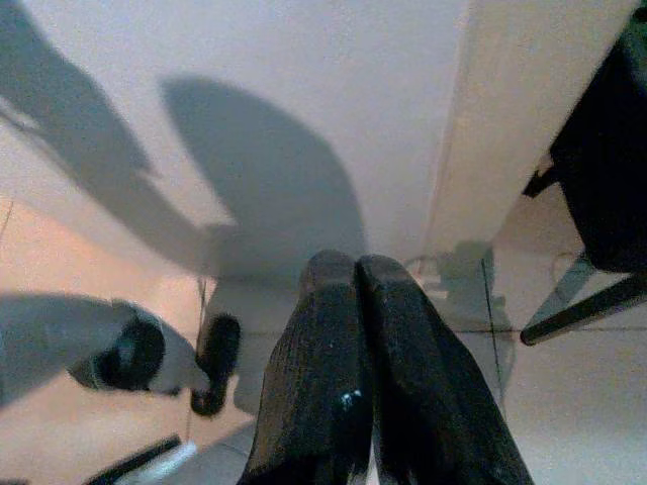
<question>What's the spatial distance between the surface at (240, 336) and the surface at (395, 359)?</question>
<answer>approximately 74.8 centimetres</answer>
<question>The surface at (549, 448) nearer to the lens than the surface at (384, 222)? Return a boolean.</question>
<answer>false</answer>
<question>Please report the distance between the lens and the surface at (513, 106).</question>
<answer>approximately 32.0 centimetres</answer>
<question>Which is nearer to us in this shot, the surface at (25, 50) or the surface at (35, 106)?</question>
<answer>the surface at (25, 50)</answer>
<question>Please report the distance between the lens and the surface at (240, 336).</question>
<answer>approximately 77.1 centimetres</answer>
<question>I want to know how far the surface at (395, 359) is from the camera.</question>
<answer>approximately 6.2 centimetres</answer>
